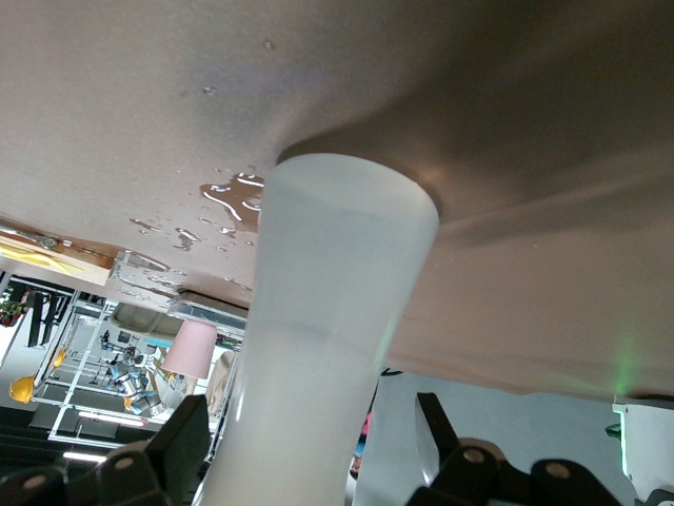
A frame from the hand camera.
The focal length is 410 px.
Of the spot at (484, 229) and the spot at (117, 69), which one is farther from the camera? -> spot at (484, 229)
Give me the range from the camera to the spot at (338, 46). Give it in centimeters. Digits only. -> 9
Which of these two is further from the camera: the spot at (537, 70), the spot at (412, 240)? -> spot at (412, 240)
